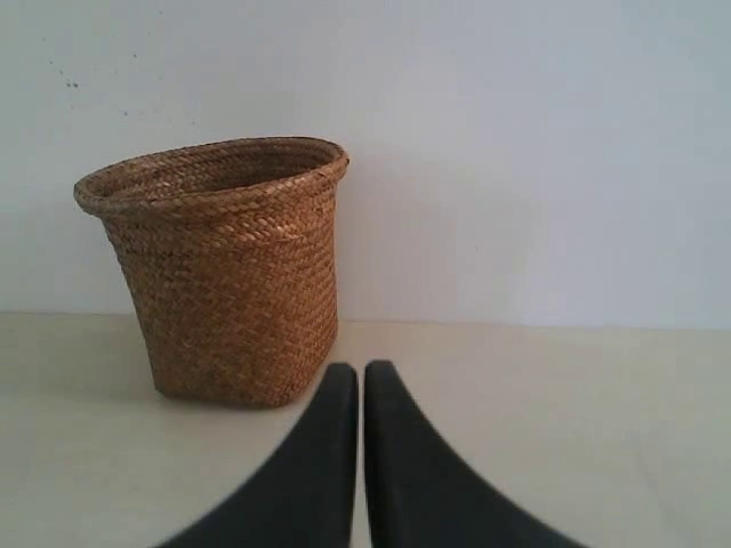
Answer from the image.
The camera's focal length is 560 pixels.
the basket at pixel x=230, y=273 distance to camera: 47.5 cm.
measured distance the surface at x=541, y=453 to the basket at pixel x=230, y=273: 30.5 cm.
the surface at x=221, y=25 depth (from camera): 59.2 cm.
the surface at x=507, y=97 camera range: 58.1 cm.
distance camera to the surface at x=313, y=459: 7.9 cm.
